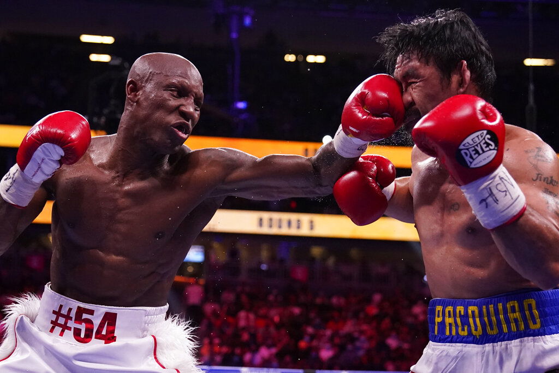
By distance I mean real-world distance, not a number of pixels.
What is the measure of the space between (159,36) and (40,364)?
27.6 feet

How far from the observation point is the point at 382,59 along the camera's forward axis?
2.30m

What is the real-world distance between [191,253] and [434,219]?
764 centimetres

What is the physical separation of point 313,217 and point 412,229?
5.64ft

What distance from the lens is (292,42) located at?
9.48 m

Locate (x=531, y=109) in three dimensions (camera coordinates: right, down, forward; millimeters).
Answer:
(2517, -769, 5598)

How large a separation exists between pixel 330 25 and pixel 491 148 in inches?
315

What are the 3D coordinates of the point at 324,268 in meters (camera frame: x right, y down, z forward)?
(0.83, 1.53, 10.37)

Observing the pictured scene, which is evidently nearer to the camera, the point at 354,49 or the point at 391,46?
the point at 391,46

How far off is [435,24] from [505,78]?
24.6 ft

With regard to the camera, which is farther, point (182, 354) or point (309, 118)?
point (309, 118)

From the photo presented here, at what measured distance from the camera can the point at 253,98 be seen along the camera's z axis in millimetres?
9594

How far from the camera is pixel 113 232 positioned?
2.19m

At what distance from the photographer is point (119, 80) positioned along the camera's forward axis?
827 cm

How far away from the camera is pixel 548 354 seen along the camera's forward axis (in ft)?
5.14

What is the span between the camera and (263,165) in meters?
2.28

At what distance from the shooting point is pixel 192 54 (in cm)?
952

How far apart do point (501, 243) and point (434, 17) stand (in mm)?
1032

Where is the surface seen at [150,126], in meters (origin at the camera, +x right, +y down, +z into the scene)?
(-0.51, -0.24, 2.24)

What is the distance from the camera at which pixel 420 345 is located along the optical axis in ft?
30.9

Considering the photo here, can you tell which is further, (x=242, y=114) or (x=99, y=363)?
(x=242, y=114)
